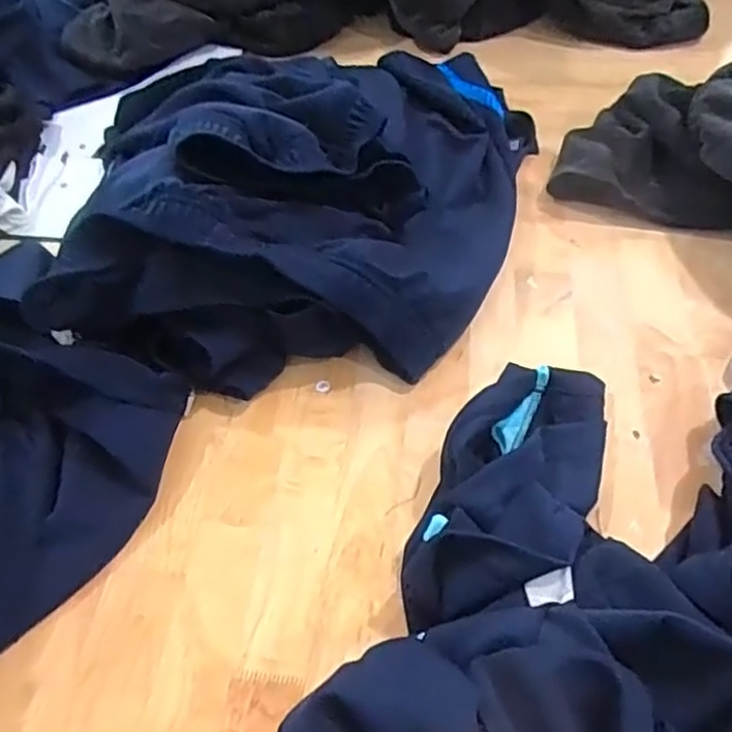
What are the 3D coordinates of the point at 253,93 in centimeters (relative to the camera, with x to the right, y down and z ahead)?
(-10.6, -25.8, 64.2)

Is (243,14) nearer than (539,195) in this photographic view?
No

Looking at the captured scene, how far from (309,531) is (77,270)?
10.97 inches

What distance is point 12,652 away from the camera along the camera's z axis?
45.3cm

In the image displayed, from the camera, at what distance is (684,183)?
70.1cm

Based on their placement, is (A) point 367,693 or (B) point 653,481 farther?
(B) point 653,481

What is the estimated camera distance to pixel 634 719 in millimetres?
325

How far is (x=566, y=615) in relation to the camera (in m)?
0.38

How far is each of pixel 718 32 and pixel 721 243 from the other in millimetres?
482

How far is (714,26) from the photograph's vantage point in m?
0.97

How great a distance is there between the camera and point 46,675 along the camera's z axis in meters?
0.44

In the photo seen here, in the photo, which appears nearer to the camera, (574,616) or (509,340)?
(574,616)

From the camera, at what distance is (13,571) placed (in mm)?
450

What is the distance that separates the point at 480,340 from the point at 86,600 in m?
0.38

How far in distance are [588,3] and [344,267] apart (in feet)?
2.17

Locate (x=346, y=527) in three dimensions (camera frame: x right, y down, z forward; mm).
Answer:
(-14, 120, 505)

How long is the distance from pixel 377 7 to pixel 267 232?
0.68 metres

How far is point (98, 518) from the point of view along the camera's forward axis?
0.51m

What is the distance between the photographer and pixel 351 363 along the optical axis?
1.978ft

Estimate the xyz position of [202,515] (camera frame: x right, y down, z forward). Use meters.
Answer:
(-0.125, 0.114, 0.516)

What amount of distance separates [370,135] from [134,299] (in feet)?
0.83

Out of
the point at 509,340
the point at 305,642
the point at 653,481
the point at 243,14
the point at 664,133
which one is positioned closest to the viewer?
the point at 305,642

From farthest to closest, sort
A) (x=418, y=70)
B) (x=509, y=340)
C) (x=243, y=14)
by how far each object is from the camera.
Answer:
(x=243, y=14), (x=418, y=70), (x=509, y=340)
